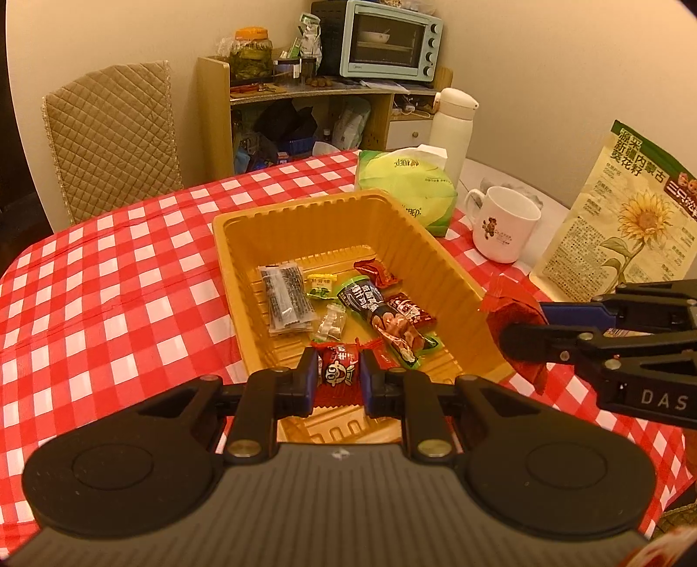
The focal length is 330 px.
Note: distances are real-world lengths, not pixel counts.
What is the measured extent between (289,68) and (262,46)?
0.152 metres

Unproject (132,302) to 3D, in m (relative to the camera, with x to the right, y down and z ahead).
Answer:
(-0.232, 0.030, 0.308)

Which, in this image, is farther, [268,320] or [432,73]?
[432,73]

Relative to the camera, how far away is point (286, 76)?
3.007 ft

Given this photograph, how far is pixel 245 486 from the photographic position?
0.156 feet

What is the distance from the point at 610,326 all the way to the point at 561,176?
3.472ft

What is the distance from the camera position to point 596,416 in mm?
250

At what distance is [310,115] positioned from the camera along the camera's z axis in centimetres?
118.0

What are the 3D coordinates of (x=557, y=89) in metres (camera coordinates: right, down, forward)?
(0.722, -0.618, 0.762)

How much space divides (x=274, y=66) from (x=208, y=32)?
1.063ft

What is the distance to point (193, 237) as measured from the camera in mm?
402

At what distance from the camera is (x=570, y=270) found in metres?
0.354

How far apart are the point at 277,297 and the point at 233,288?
6.1 cm

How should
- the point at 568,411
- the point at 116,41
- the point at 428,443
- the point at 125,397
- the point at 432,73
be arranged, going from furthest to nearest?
the point at 432,73
the point at 116,41
the point at 568,411
the point at 125,397
the point at 428,443

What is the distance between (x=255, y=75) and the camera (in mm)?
925

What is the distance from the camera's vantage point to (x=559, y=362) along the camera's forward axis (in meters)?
0.125

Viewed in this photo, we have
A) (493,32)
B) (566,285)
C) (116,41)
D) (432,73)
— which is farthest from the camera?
(432,73)

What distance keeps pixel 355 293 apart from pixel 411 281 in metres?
0.069

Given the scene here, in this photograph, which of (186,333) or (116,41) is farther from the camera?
(116,41)

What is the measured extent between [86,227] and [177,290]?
0.241m

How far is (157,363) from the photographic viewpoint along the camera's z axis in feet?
0.866

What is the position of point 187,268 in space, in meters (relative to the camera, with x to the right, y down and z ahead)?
(-0.182, -0.009, 0.358)

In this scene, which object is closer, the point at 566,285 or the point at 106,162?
the point at 566,285
